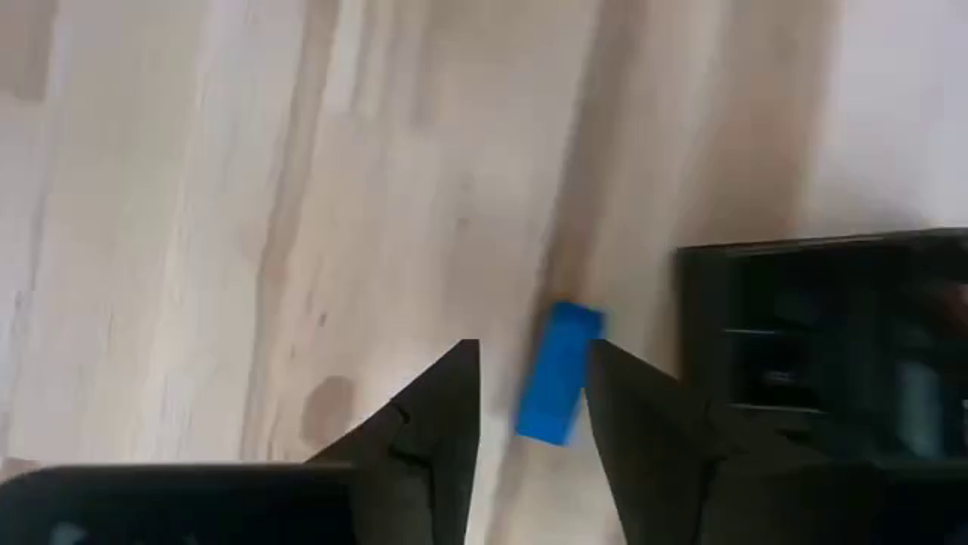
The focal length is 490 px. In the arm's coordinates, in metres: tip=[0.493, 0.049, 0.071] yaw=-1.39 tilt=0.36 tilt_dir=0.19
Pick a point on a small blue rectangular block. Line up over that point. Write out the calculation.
Small blue rectangular block: pixel (558, 373)
Spot straight below the gripper: (521, 326)
Offset right in the picture ~ 0.013 m
Offset up in the picture ~ -0.016 m
Picture right, in the arm's axes = (cos(yaw), sin(yaw)) = (cos(-1.39), sin(-1.39)) = (0.180, -0.984)
Picture up, in the arm's axes = (-sin(yaw), cos(yaw)) = (0.984, 0.180)
Move = offset right * picture right + offset up * picture up = 0.013 * (0.180, -0.984) + (-0.016) * (0.984, 0.180) = (-0.013, -0.016) m
Target = tip + move = (0.493, 0.049) + (-0.013, -0.016) = (0.480, 0.033) m
Length of the move = sqrt((-0.013)**2 + (-0.016)**2) = 0.021 m
Lined up to begin with (within 0.02 m)? 0.021 >= 0.02, so no
